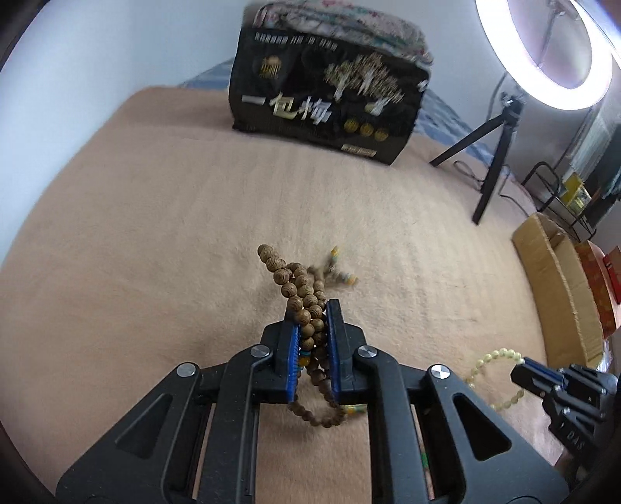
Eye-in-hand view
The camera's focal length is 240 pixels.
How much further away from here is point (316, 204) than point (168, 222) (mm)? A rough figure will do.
50
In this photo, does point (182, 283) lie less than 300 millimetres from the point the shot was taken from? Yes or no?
yes
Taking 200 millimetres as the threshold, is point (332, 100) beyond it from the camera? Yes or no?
yes
